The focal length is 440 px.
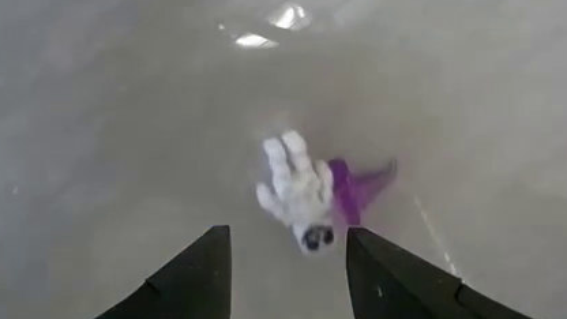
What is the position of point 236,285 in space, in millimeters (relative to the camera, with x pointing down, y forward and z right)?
(39, 133, -15)

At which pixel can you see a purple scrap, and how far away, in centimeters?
(357, 187), 13.1 centimeters

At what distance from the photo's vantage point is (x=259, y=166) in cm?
12.1

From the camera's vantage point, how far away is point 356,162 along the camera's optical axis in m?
0.129

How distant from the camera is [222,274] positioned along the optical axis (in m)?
0.086

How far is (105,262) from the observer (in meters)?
0.119

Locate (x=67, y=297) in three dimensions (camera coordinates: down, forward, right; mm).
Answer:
(39, 120, -62)

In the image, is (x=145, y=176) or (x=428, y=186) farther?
(x=428, y=186)

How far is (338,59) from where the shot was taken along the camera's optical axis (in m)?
0.116

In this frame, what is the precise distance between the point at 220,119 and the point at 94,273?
56 millimetres

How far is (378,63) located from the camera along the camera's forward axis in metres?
0.120

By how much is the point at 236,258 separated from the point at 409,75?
71 mm

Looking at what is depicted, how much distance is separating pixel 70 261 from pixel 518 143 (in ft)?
0.452

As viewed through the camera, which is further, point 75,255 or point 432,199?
point 432,199

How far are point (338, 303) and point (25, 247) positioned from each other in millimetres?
97

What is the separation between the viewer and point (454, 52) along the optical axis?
124 mm

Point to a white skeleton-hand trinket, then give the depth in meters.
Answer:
(297,192), 0.116 meters

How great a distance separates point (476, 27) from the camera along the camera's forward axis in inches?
4.87

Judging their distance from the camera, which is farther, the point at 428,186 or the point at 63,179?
the point at 428,186
